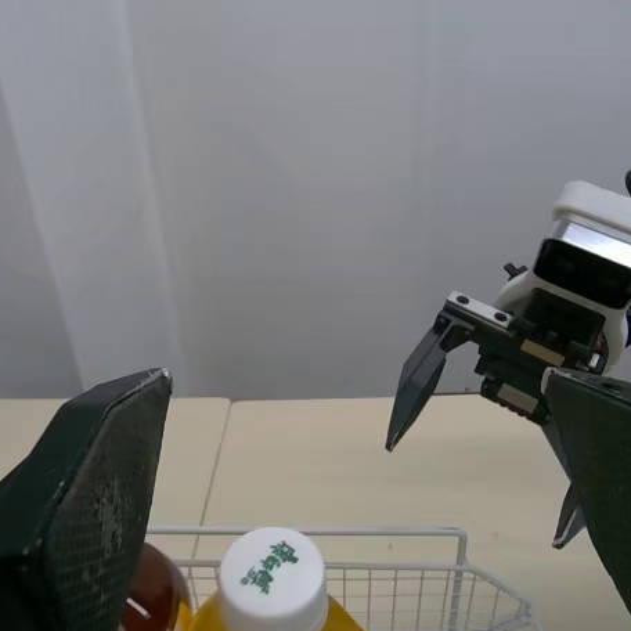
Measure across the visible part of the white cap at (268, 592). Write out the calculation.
Actual span ≈ 2.7 cm
Edges: (219, 592), (325, 592)
Apparent span = 325 - 219 = 106 px
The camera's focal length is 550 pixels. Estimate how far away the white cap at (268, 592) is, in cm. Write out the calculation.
Distance = focal length × actual span / apparent span = 550 × 2.7 / 106 = 14.0 cm
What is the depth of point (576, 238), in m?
0.200
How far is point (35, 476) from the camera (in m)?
0.063
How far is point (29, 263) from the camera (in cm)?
76.6
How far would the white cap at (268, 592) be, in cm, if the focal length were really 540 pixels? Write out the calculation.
Distance = focal length × actual span / apparent span = 540 × 2.7 / 106 = 13.8 cm
